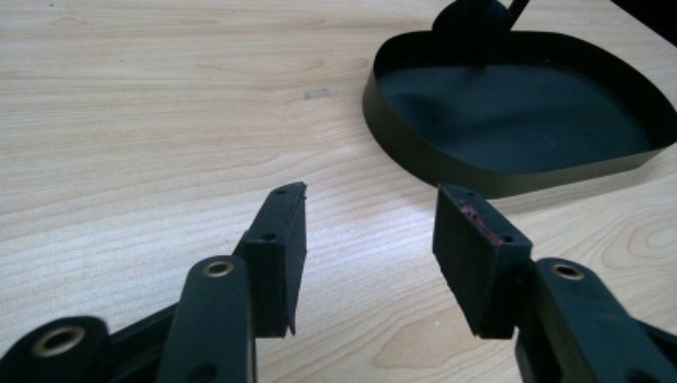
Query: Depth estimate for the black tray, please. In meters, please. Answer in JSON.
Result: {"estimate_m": 0.314}
